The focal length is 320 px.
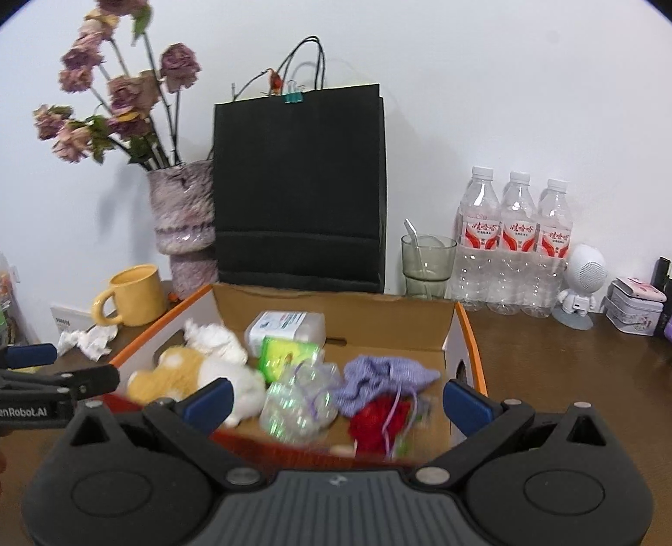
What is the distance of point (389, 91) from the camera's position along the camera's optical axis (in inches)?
17.61

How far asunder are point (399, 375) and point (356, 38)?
497 millimetres

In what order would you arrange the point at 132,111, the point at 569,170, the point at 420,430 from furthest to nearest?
the point at 569,170
the point at 132,111
the point at 420,430

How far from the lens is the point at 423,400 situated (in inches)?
11.83

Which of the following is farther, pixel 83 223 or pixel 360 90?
pixel 83 223

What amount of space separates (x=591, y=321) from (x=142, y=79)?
792 mm

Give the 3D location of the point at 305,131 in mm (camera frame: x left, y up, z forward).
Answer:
(40, 188, 399)

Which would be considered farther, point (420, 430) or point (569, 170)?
point (569, 170)

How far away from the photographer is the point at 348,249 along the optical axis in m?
0.43

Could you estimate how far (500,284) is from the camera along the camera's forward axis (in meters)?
0.46

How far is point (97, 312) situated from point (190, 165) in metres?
0.27

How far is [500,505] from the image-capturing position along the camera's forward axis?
39mm

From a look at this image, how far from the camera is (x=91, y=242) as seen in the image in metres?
0.71

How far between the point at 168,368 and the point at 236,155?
0.31 meters

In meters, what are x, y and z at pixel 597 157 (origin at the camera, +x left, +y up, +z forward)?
(-0.435, 0.209, 0.384)

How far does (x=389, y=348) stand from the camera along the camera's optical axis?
0.39 metres

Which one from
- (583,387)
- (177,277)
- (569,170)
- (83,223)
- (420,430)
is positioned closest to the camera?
(420,430)

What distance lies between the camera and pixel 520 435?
6.8cm

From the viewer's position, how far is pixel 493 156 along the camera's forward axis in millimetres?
443

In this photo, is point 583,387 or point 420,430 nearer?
point 420,430

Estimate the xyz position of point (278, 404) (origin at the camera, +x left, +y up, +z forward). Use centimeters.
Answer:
(4.7, -10.5, 24.0)

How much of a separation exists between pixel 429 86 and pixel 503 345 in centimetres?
40.1

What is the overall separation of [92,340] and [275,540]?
50.9cm
